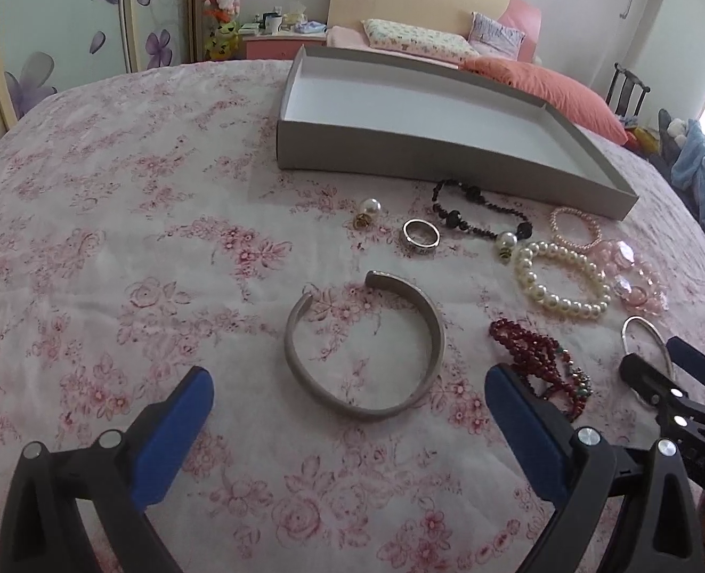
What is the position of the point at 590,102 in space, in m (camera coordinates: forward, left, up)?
(0.944, -1.014, 0.773)

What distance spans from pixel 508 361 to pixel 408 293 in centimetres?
5.8

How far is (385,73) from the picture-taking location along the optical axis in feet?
1.016

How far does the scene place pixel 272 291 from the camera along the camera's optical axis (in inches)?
5.65

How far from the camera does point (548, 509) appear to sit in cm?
9.8

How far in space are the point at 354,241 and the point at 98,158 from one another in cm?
21.5

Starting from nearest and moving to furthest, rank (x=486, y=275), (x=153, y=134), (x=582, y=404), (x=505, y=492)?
(x=505, y=492), (x=582, y=404), (x=486, y=275), (x=153, y=134)

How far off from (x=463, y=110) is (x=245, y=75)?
24.3 cm

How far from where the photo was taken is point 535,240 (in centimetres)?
19.5

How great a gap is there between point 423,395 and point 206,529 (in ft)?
0.323

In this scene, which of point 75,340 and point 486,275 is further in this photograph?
point 486,275

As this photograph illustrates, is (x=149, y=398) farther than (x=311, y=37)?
No

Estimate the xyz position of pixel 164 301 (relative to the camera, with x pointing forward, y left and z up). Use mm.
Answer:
(131, 85, -7)

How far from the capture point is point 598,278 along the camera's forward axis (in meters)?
0.178

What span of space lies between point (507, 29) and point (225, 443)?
2.489 metres

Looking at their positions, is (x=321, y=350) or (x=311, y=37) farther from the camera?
(x=311, y=37)

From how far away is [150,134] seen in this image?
207 mm

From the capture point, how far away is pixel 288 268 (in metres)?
0.152

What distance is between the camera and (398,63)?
0.305 metres

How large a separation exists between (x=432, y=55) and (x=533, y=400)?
187.4 centimetres

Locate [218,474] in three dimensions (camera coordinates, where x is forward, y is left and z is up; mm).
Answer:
(96, 48, -67)

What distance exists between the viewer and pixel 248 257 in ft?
0.499

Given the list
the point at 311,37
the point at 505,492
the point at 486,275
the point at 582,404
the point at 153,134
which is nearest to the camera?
the point at 505,492
